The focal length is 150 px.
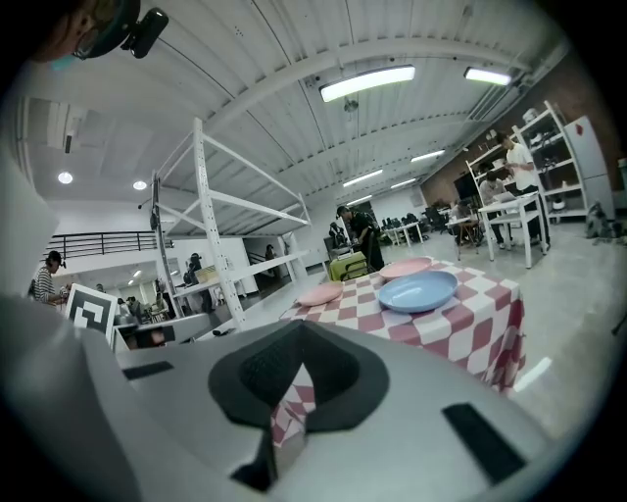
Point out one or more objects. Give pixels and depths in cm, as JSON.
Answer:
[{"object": "blue plate", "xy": [418, 289], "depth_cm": 42.2}]

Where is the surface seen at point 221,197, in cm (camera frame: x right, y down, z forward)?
(-44.1, -28.3, 70.3)

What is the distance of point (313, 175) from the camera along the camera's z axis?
3.67 m

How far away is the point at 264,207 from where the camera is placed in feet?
3.67

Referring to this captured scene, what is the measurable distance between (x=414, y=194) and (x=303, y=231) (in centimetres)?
485.4

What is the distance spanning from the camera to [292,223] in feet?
6.13

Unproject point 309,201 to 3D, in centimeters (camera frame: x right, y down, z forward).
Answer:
(14.4, -174.9, 508.6)

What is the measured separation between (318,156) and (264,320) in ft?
10.30

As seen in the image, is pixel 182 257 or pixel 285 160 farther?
pixel 182 257

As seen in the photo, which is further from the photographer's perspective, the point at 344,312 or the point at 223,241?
the point at 223,241

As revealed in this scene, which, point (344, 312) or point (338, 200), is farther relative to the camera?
point (338, 200)

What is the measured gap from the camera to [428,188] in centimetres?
486.9

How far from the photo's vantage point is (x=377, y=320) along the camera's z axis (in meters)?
0.37

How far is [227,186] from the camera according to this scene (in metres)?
1.28

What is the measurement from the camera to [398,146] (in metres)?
3.06

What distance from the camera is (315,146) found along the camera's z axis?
252.7cm

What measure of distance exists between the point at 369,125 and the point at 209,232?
10.695ft

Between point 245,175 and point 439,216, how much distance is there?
6472mm
